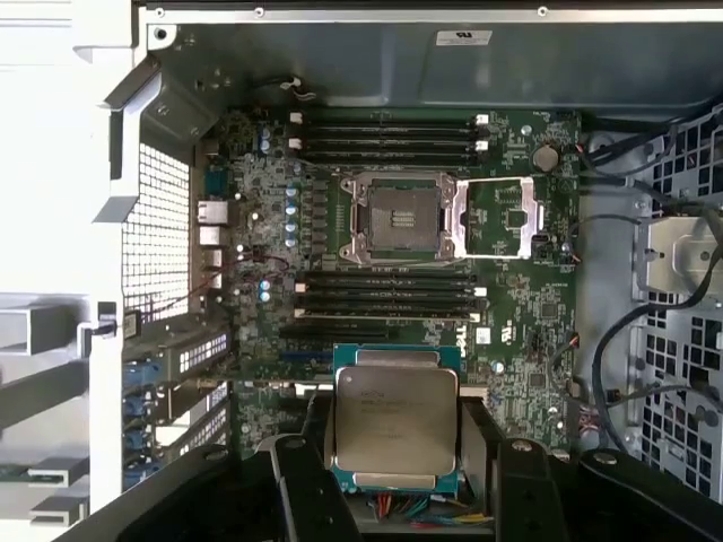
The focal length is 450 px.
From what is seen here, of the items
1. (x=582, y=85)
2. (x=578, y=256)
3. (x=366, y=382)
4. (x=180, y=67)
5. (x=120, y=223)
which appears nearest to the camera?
(x=366, y=382)

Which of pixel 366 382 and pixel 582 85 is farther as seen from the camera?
pixel 582 85

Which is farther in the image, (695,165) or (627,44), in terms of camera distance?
(695,165)

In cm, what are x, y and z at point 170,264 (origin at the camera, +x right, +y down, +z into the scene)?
(-13.2, -0.8, 30.5)

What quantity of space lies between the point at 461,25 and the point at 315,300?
22.2 centimetres

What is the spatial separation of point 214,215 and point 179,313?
0.079 m

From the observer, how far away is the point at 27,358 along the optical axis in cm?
40.1

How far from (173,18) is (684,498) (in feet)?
0.886

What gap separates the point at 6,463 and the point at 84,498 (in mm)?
81

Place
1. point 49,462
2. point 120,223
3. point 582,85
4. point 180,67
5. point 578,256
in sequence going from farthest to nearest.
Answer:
point 49,462
point 578,256
point 582,85
point 180,67
point 120,223

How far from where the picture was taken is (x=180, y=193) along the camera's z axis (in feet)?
1.051

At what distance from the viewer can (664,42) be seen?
9.38 inches

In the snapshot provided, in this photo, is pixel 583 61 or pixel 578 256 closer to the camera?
pixel 583 61

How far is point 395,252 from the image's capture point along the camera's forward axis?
1.211 ft

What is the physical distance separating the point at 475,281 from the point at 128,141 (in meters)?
0.261

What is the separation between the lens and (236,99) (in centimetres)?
35.8

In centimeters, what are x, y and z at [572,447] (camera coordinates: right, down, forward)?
(17.8, 14.5, 37.6)

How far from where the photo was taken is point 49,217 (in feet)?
1.321

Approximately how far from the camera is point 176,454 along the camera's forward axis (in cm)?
28.1

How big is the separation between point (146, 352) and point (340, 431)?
16.0 cm

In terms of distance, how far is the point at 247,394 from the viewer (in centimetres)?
37.9

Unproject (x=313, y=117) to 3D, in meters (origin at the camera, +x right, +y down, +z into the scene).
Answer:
(-0.040, -0.130, 0.365)

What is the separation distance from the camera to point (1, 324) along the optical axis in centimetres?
40.0
